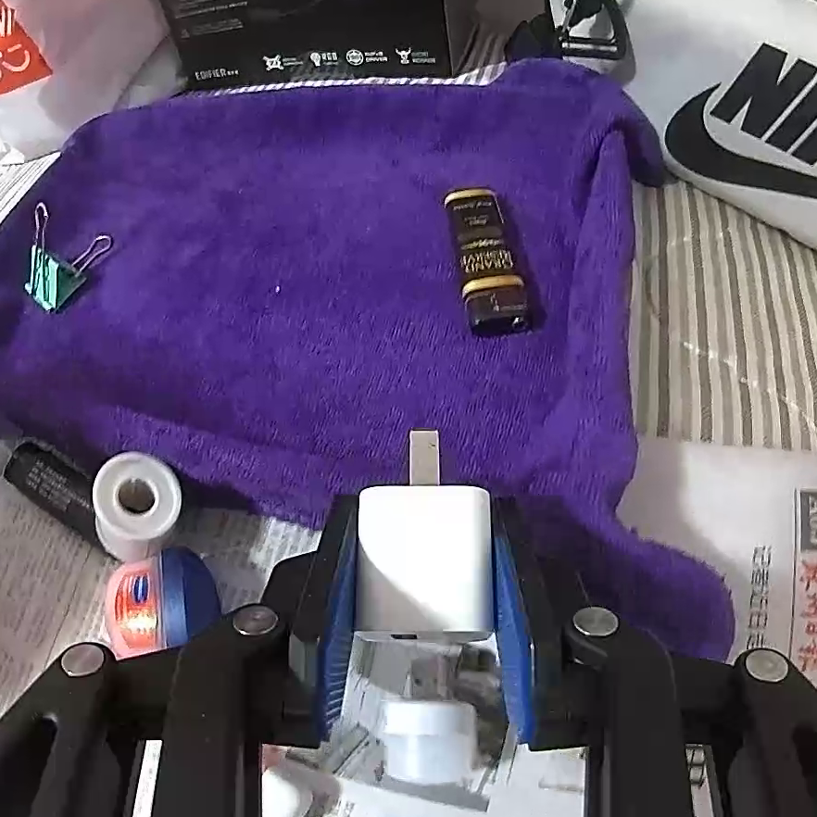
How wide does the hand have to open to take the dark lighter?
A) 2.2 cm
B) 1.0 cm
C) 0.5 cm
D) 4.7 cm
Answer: A
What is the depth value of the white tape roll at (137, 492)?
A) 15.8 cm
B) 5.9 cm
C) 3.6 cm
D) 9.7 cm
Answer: A
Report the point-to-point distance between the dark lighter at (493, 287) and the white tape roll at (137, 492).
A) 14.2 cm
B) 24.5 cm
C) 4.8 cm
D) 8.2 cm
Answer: A
